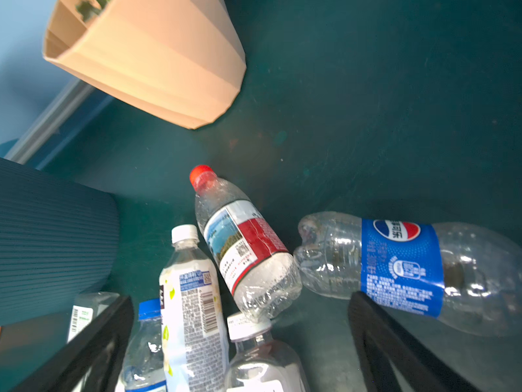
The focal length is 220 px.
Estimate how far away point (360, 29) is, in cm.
25.1
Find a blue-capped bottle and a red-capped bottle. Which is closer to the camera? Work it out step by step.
Blue-capped bottle: at (450, 271), depth ≈ 12.6 cm
Red-capped bottle: at (256, 264), depth ≈ 17.4 cm
Compare the depths: 12.6 < 17.4
Closer to the camera: blue-capped bottle
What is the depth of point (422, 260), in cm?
13.1
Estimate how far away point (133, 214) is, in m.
0.376
